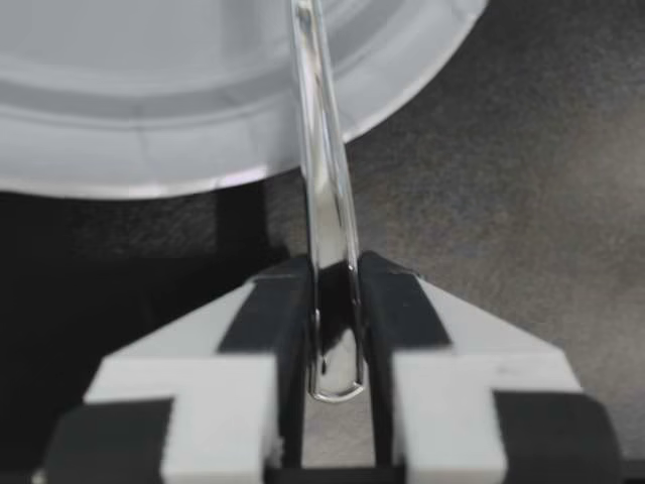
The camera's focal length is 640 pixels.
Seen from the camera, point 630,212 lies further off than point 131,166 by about 0.083 m.
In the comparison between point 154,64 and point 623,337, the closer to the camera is point 154,64.
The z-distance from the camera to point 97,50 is 0.168 m.
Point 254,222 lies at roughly 0.184 m from the camera.
